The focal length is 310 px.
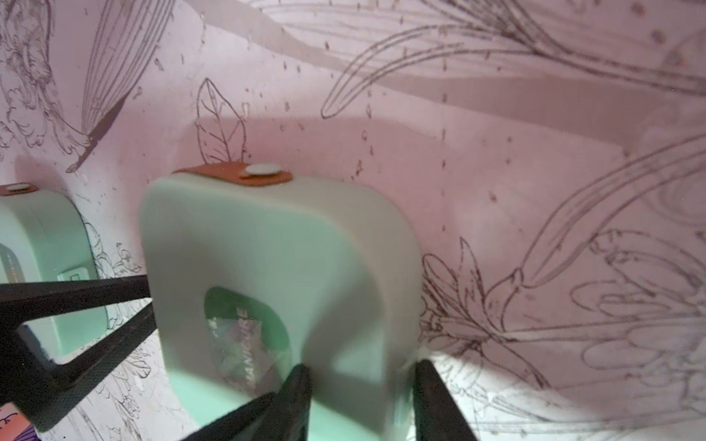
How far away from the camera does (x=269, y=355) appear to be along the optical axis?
0.10 m

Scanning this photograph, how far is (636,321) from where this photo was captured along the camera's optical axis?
0.07m

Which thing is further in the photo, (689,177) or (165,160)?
(165,160)

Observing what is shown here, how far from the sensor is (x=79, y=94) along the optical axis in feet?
0.57

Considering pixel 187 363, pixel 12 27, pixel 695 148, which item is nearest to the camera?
pixel 695 148

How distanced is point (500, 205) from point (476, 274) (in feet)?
0.07

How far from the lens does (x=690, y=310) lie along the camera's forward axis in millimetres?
69

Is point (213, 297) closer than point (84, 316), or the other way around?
point (213, 297)

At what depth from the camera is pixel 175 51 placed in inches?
5.05

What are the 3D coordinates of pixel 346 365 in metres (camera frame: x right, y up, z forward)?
(-0.002, -0.036, 0.087)

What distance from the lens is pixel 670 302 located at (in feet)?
0.23

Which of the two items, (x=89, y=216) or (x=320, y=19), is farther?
(x=89, y=216)

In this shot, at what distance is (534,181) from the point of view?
77 millimetres

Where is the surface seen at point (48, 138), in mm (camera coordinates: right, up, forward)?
(-201, 51, 210)

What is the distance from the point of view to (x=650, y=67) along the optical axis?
6.1 cm

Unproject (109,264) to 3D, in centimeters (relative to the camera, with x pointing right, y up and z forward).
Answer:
(-16.0, -2.6, 21.3)

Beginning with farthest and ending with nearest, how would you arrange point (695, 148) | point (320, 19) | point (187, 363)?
point (187, 363) > point (320, 19) > point (695, 148)

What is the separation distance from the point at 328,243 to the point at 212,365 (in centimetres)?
8.0

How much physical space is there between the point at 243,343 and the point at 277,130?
0.07 m

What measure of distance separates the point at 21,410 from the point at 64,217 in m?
0.11

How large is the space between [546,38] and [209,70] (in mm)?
115

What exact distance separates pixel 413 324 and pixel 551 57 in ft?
0.25

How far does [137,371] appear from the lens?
237mm
